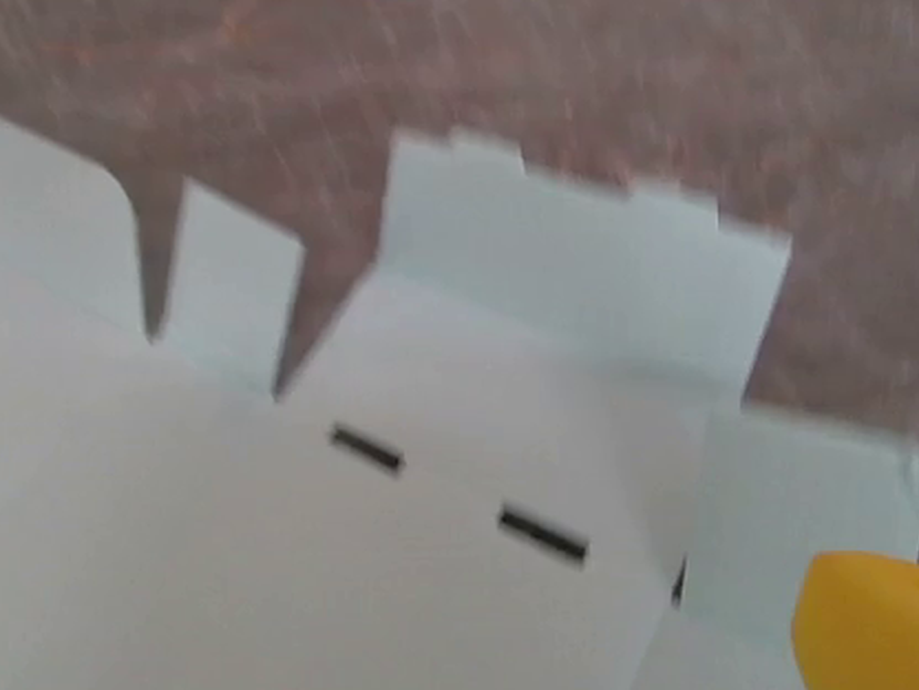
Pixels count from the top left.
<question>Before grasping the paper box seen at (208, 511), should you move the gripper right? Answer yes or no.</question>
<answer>no</answer>
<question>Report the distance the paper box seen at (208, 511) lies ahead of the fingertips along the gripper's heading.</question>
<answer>Estimated 9.0 cm.</answer>
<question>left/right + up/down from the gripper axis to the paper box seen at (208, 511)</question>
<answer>Go 3.6 cm left and 6.9 cm down.</answer>
